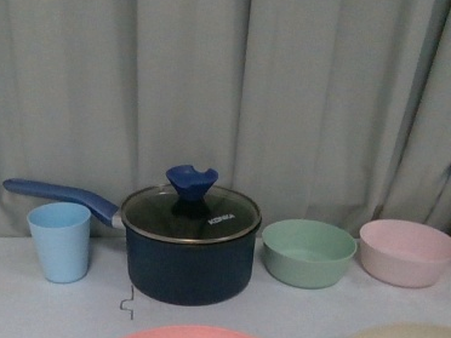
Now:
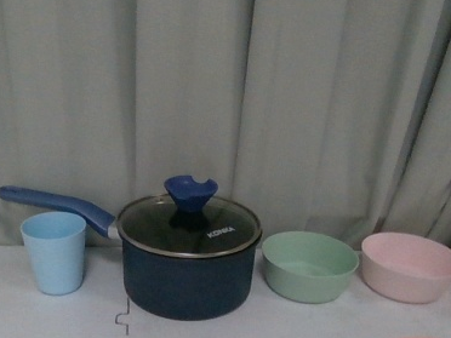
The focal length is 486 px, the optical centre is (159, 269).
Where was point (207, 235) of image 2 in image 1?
[208, 222]
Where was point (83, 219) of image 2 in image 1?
[87, 209]
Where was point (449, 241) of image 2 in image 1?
[446, 226]
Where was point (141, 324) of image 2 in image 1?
[145, 309]
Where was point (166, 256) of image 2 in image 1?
[168, 243]
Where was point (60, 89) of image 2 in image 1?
[63, 82]
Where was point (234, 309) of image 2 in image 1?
[235, 294]
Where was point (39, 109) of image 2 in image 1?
[44, 103]
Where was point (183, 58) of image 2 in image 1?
[183, 51]
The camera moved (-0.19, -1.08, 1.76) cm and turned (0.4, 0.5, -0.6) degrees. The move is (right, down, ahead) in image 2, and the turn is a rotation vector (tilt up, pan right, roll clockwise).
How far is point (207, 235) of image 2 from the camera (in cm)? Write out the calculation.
Same point in image 1: (208, 222)
Lens distortion: small
With the camera's turn undone = (208, 222) rotated by (-0.4, -0.5, 0.6) degrees = (204, 226)
Parallax in y = 226 - 235 = -9 px, too small to triangulate
Depth by eye: about 52.7 cm
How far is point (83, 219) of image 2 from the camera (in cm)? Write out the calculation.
Same point in image 1: (87, 209)
Lens distortion: small
With the camera's turn undone = (87, 209) rotated by (-0.4, -0.5, 0.6) degrees = (83, 212)
Parallax in y = 212 - 219 = -7 px, too small to triangulate
Depth by eye: about 59.4 cm
